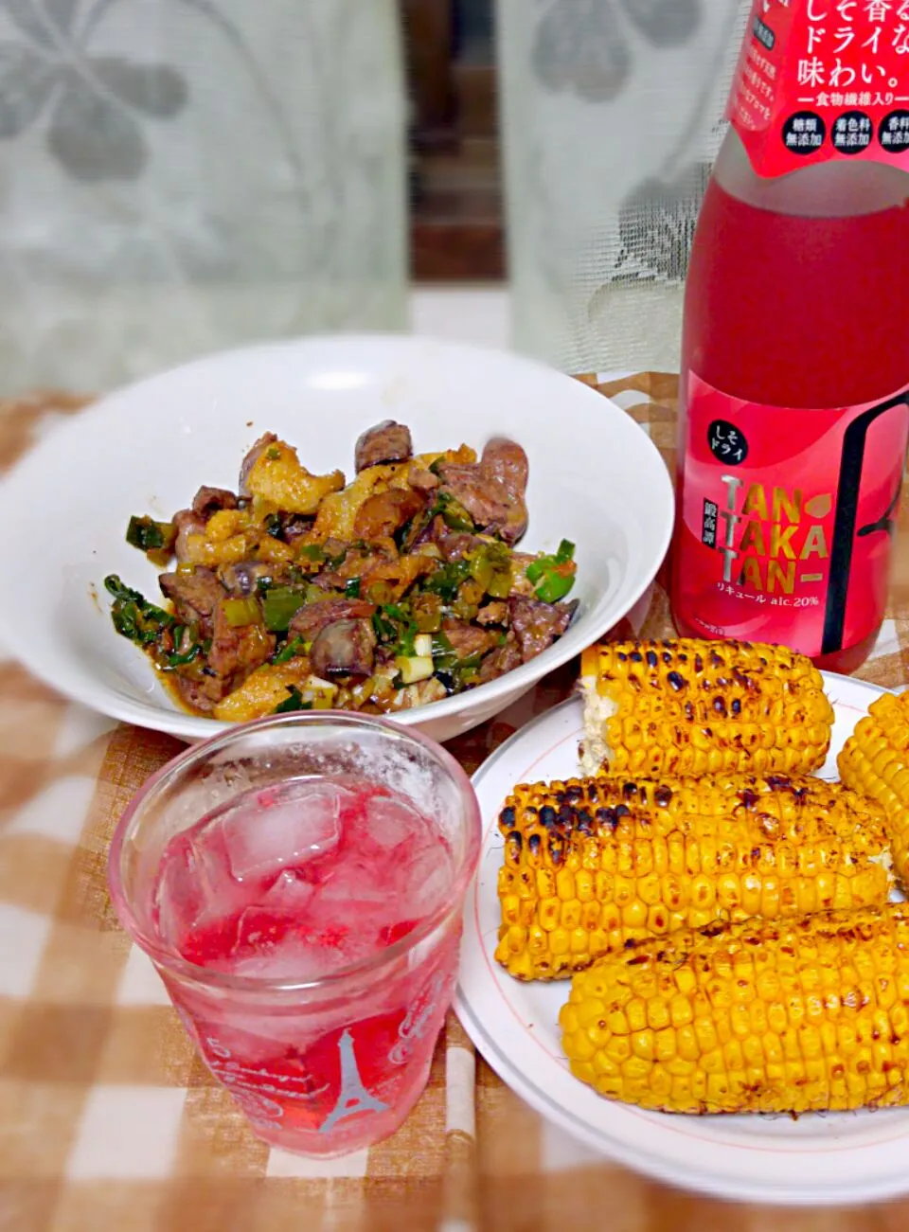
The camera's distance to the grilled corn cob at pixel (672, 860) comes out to 432 mm.
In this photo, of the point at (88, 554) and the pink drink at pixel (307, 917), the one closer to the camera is the pink drink at pixel (307, 917).
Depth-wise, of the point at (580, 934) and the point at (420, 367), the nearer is the point at (580, 934).
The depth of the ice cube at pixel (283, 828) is 419 mm.
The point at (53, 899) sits 482 mm from the camera.
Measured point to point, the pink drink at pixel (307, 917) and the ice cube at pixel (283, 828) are 29 mm apart.
